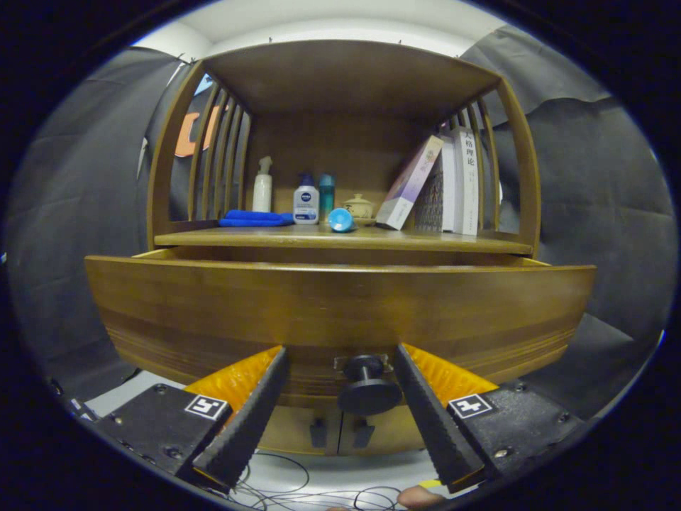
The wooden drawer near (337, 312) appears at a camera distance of 13.7 centimetres.
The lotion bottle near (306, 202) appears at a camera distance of 52.0 centimetres.
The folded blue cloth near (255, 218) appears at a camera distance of 42.5 centimetres.
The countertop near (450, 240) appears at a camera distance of 24.8 centimetres.
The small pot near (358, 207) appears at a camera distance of 48.9 centimetres.
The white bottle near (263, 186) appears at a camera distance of 50.6 centimetres.
